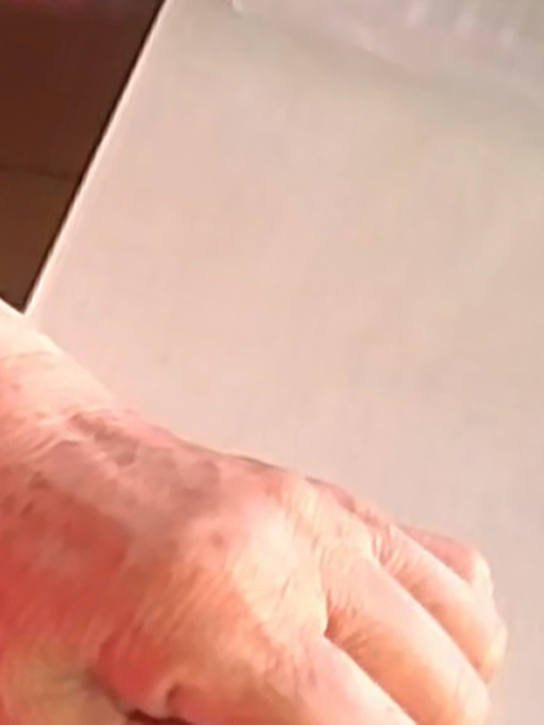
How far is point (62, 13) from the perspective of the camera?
648 millimetres

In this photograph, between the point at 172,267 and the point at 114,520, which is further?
the point at 172,267

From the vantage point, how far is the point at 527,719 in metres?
0.293

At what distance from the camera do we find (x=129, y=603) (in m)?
0.223

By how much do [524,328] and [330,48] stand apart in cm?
10.8

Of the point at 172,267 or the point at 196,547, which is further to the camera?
the point at 172,267

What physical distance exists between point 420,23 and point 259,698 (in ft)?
0.762

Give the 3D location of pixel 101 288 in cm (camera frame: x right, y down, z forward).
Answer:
(-4.6, -2.0, 33.3)

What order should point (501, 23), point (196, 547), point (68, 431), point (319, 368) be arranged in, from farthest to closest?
1. point (501, 23)
2. point (319, 368)
3. point (68, 431)
4. point (196, 547)

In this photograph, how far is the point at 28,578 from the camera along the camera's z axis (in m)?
0.235

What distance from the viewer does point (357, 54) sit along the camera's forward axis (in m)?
0.366

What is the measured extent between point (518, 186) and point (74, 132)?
37.2 cm

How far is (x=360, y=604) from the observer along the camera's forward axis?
23.7 centimetres

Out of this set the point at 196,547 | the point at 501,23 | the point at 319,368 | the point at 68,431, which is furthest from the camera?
the point at 501,23

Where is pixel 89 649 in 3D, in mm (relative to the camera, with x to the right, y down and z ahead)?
(-33, 53, 227)

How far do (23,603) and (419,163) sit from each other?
0.591ft

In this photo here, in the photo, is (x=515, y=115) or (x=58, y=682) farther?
(x=515, y=115)

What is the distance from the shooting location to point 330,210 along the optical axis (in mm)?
344

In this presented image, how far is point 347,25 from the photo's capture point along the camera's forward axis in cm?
37.0

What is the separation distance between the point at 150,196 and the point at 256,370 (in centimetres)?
6.1

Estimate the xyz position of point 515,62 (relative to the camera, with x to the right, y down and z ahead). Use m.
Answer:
(0.075, -0.093, 0.365)

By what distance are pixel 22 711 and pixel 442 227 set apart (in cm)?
17.7

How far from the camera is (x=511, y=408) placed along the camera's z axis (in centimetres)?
32.3
